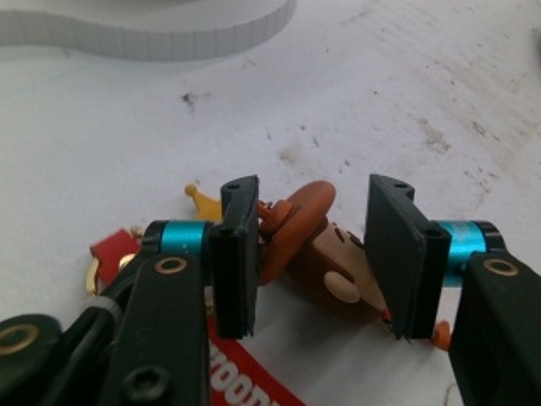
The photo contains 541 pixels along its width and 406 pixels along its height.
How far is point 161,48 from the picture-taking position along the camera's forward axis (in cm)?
16.8

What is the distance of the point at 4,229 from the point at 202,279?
8.9 centimetres

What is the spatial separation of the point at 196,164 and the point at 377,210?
76 millimetres

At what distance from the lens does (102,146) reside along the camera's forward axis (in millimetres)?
141

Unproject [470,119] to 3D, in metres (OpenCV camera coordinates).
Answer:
(0.106, -0.044, 0.191)

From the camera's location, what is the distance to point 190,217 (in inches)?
5.16

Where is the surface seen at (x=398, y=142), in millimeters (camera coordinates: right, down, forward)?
(60, -28, 171)

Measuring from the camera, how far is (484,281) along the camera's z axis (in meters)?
0.064

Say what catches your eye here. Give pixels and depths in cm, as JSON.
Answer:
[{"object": "red tag", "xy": [249, 378], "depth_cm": 10.1}]

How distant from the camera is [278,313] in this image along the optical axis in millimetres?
118

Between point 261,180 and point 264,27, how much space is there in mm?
93

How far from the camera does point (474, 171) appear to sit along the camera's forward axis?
170 mm

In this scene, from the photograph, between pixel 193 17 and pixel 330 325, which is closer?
pixel 330 325

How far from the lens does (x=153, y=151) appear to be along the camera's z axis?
144 mm

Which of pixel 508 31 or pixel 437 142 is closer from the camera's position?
pixel 437 142

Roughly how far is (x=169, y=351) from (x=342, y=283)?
57 mm

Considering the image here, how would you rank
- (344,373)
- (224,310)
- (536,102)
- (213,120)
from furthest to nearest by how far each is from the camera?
1. (536,102)
2. (213,120)
3. (344,373)
4. (224,310)

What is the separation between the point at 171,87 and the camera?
164 mm
